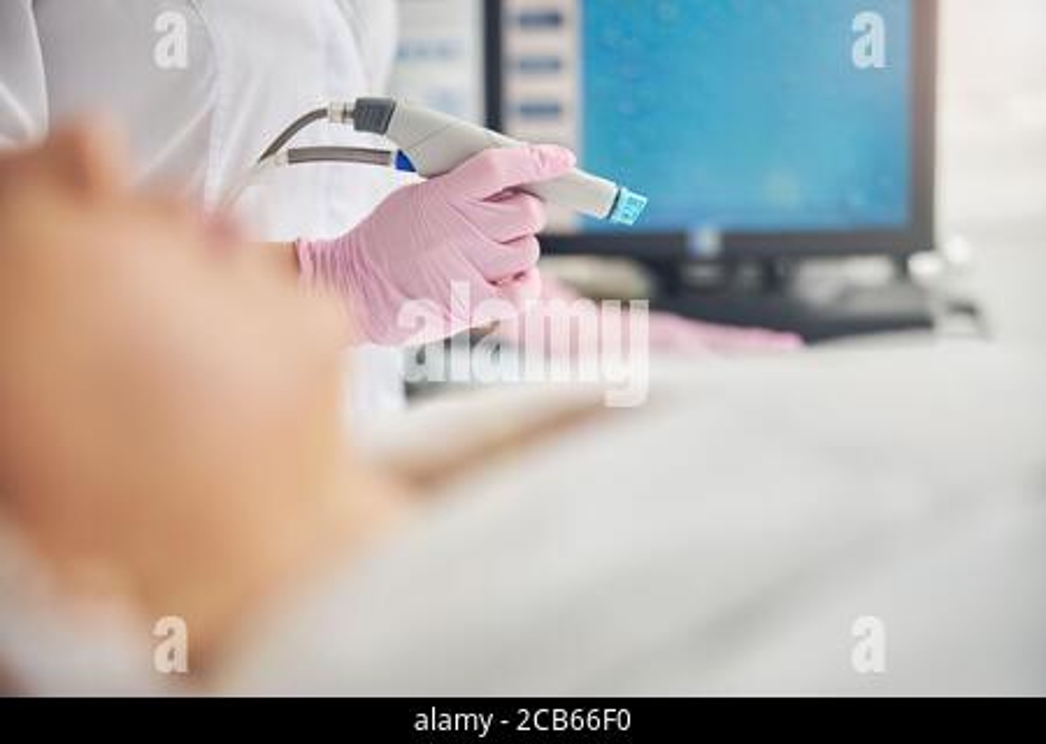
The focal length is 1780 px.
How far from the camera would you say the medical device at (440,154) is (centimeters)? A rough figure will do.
Close to 89 centimeters.
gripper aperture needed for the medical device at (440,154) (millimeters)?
About 31 millimeters, judging by the image.
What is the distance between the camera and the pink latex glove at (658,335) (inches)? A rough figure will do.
Somewhere near 39 inches.
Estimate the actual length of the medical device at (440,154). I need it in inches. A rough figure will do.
It's 7 inches long.
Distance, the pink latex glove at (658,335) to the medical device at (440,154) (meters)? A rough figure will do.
Approximately 0.18 meters.
